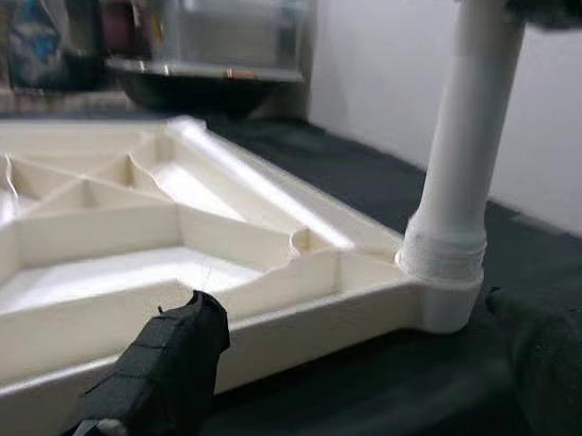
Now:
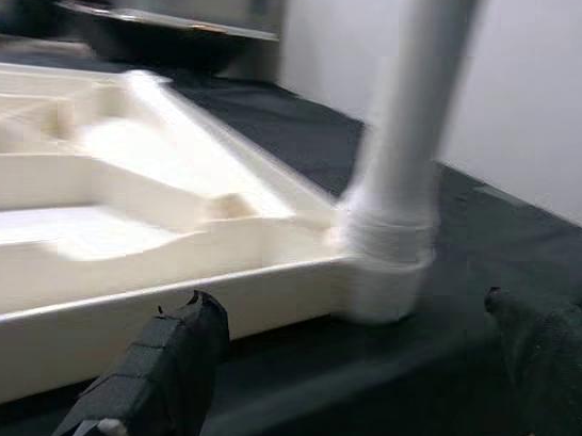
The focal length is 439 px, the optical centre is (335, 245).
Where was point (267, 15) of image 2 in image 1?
[293, 58]
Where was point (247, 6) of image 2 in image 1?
[274, 50]
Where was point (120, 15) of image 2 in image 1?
[161, 67]
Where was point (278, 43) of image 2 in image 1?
[304, 83]
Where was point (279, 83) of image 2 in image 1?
[308, 121]
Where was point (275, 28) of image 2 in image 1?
[301, 69]
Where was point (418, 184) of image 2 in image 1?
[471, 209]
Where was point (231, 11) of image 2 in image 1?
[261, 57]
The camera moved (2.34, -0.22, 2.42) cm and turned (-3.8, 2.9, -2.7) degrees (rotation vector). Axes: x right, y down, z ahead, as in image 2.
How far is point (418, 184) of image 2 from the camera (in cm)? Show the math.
Same point in image 1: (471, 209)
Lens distortion: small
With the camera's turn undone = (471, 209) rotated by (3.8, -2.9, 2.7) degrees = (450, 186)
Parallax in x = 450 - 418 = 32 px
Pixels from centre = 450 - 335 = 115 px
Depth = (focal length · move right - pixels from centre · move ahead) / parallax = (439 · 2.34 - 115 · 2.42) / 32 = (1027.26 - 278.3) / 32 = 748.96 / 32 = 23.4 cm
